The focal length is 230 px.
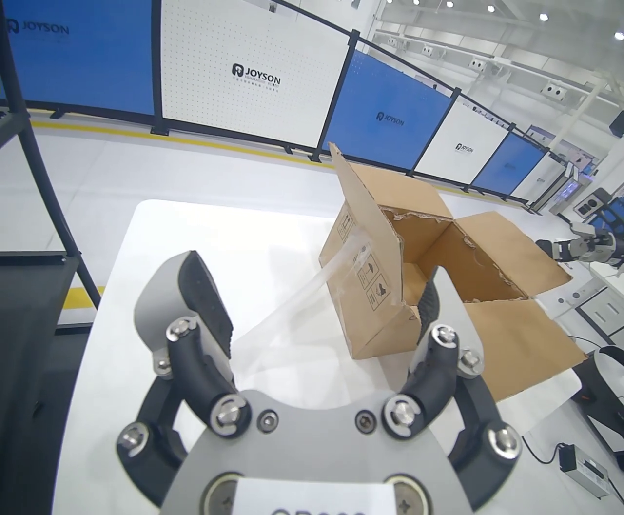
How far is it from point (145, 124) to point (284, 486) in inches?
105.41

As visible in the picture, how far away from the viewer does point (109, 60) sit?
154.7 cm

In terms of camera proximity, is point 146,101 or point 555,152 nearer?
point 146,101

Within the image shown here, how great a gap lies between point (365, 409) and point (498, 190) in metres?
5.206

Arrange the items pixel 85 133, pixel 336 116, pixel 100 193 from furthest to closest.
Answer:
pixel 336 116 → pixel 85 133 → pixel 100 193

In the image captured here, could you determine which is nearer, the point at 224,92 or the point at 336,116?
the point at 224,92

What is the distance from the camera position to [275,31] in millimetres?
1727

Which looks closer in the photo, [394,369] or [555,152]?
[394,369]

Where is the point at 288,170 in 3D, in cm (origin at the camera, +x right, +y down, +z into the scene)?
(-27.9, -84.7, 224.9)

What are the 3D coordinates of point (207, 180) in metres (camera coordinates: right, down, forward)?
(-0.824, -0.582, 1.720)

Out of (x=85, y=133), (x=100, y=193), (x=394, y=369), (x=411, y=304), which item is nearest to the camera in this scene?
(x=394, y=369)

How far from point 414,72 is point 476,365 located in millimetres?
3325

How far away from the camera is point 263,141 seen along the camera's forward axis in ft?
7.603

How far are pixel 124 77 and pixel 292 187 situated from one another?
5.020 feet

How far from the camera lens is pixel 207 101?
194.2 cm

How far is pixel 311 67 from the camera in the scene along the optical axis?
6.495 ft

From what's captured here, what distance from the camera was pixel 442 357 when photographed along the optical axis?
0.077 m

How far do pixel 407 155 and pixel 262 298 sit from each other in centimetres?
314.7

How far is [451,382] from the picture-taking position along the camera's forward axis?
72 millimetres

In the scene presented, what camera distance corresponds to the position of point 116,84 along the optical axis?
166.6 cm

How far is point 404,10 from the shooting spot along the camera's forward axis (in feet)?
16.455

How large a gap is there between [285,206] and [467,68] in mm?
5804

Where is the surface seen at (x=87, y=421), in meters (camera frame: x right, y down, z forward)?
(-0.249, 0.176, 0.229)
